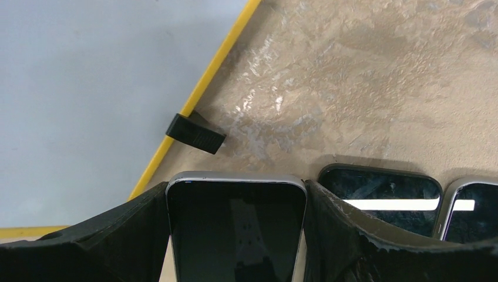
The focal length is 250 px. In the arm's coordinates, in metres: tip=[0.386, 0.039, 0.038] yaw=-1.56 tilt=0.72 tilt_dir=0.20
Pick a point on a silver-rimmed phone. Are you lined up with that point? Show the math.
Silver-rimmed phone: at (235, 235)
Where the gripper would land, going straight down: (239, 186)
Gap right in the picture ≈ 0.001 m
Gap up in the picture ≈ -0.022 m
Picture right, in the arm's axes = (cos(yaw), sin(yaw)) = (cos(-1.56), sin(-1.56)) = (0.011, -1.000)
Picture up, in the arm's axes = (-sin(yaw), cos(yaw)) = (1.000, 0.011)
Move = gap right × picture right + gap up × picture up = 0.001 × (0.011, -1.000) + (-0.022) × (1.000, 0.011) = (-0.022, -0.001) m
New position = tip + move = (0.386, 0.039) + (-0.022, -0.001) = (0.364, 0.038) m
Length of the move = √((-0.022)² + (-0.001)²) = 0.022 m
Lined up (within 0.02 m)? 0.022 ≥ 0.02, so no
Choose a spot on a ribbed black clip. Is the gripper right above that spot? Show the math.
Ribbed black clip: at (196, 134)
Where the gripper would land, going straight down: (239, 186)
Gap right in the picture ≈ -0.021 m
Gap up in the picture ≈ 0.031 m
Picture right, in the arm's axes = (cos(yaw), sin(yaw)) = (cos(-1.56), sin(-1.56)) = (0.011, -1.000)
Picture up, in the arm's axes = (-sin(yaw), cos(yaw)) = (1.000, 0.011)
Move = gap right × picture right + gap up × picture up = -0.021 × (0.011, -1.000) + 0.031 × (1.000, 0.011) = (0.031, 0.021) m
New position = tip + move = (0.386, 0.039) + (0.031, 0.021) = (0.417, 0.060) m
Length of the move = √(0.031² + 0.021²) = 0.037 m
Lined up (within 0.02 m)? 0.037 ≥ 0.02, so no
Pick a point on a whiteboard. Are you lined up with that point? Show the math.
Whiteboard: at (88, 76)
Where the gripper would land, going straight down: (239, 186)
Gap right in the picture ≈ -0.054 m
Gap up in the picture ≈ 0.058 m
Picture right, in the arm's axes = (cos(yaw), sin(yaw)) = (cos(-1.56), sin(-1.56)) = (0.011, -1.000)
Picture up, in the arm's axes = (-sin(yaw), cos(yaw)) = (1.000, 0.011)
Move = gap right × picture right + gap up × picture up = -0.054 × (0.011, -1.000) + 0.058 × (1.000, 0.011) = (0.057, 0.055) m
New position = tip + move = (0.386, 0.039) + (0.057, 0.055) = (0.443, 0.094) m
Length of the move = √(0.057² + 0.055²) = 0.079 m
Lined up (within 0.02 m)? 0.079 ≥ 0.02, so no
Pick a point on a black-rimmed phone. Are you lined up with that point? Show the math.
Black-rimmed phone: at (382, 187)
Where the gripper would land, going straight down: (239, 186)
Gap right in the picture ≈ 0.083 m
Gap up in the picture ≈ -0.002 m
Picture right, in the arm's axes = (cos(yaw), sin(yaw)) = (cos(-1.56), sin(-1.56)) = (0.011, -1.000)
Picture up, in the arm's axes = (-sin(yaw), cos(yaw)) = (1.000, 0.011)
Move = gap right × picture right + gap up × picture up = 0.083 × (0.011, -1.000) + (-0.002) × (1.000, 0.011) = (-0.001, -0.083) m
New position = tip + move = (0.386, 0.039) + (-0.001, -0.083) = (0.385, -0.044) m
Length of the move = √((-0.001)² + (-0.083)²) = 0.083 m
Lined up (within 0.02 m)? 0.083 ≥ 0.02, so no
